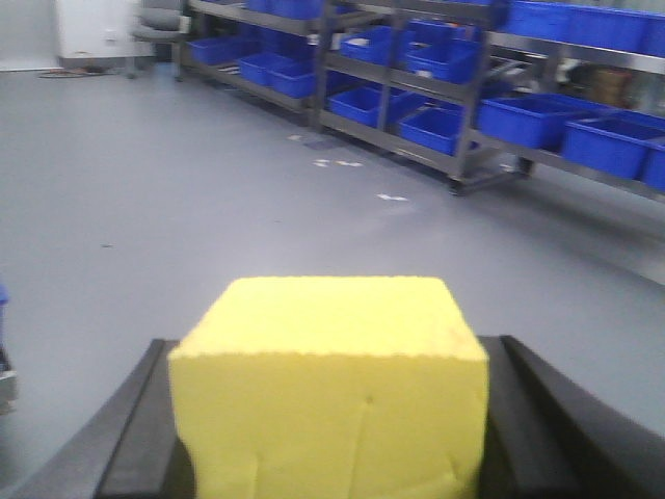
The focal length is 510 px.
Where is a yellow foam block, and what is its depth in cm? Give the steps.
Location: (333, 374)
Edge pixels: (170, 387), (487, 387)
Apparent span = 487 - 170 = 317 px
Actual span: about 5.1 cm
Depth = focal length * actual span / apparent span = 510 * 5.1 / 317 = 8.2 cm
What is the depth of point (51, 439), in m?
1.233
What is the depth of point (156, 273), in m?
1.885
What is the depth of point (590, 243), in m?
2.358
